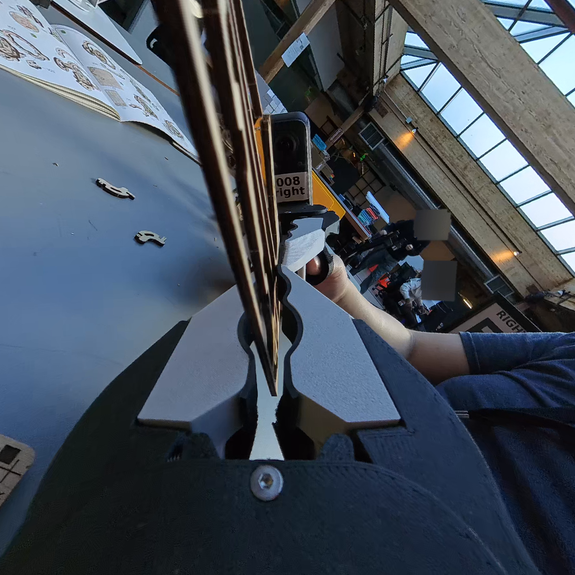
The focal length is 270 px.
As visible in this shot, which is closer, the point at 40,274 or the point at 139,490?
the point at 139,490

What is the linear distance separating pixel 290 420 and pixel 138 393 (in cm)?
13.9

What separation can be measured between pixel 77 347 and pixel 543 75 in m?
5.273

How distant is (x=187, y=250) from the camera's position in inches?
9.33

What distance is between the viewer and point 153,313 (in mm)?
163

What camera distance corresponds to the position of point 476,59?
3.608m

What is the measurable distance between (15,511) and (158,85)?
0.625 metres

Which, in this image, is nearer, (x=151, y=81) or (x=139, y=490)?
(x=139, y=490)

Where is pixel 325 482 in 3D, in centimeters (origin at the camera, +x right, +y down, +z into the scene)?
(0.7, 3.6, 5.0)

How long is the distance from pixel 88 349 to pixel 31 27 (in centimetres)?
32.5

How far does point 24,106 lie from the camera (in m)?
0.188

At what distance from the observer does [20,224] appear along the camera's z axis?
13.2 centimetres

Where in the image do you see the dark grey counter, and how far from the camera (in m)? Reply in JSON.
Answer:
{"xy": [56, 285], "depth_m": 0.128}

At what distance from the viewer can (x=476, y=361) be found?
1.280 ft

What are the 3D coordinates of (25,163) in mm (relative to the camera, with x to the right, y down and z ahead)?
(-159, -75, 158)

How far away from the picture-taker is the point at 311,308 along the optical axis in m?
0.102

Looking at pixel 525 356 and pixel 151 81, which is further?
pixel 151 81

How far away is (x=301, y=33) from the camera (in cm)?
400.7
